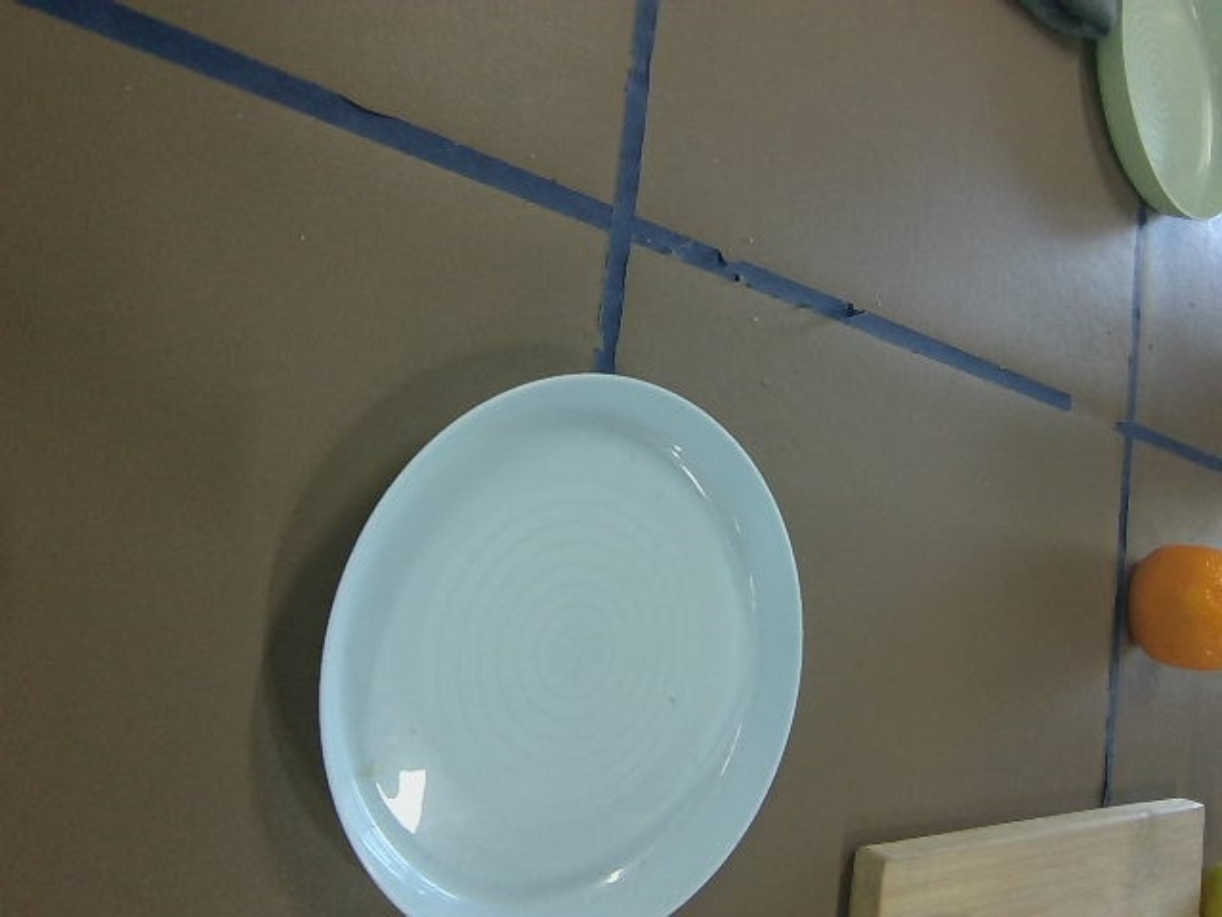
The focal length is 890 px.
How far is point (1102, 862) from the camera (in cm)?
49.5
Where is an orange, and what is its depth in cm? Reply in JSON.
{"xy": [1177, 581], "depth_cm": 52.8}
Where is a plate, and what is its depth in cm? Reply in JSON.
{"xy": [562, 654], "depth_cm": 30.2}
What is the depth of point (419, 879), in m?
0.27
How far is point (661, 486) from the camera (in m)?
0.33
